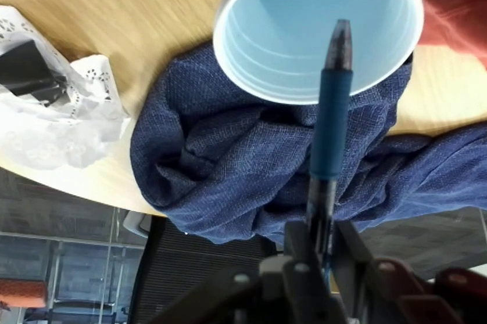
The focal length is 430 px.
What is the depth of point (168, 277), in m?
1.132
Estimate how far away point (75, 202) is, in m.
2.571
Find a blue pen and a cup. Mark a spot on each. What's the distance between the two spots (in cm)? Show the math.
Blue pen: at (331, 126), depth ≈ 14.6 cm
Cup: at (274, 25), depth ≈ 24.3 cm
Offset across the image ≈ 7.6 cm
Depth offset = 24.3 - 14.6 = 9.7 cm
Straight-line distance = √(offset across the image² + depth offset²) = √(7.6² + 9.7²) = 12.3 cm
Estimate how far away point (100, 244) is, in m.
3.323
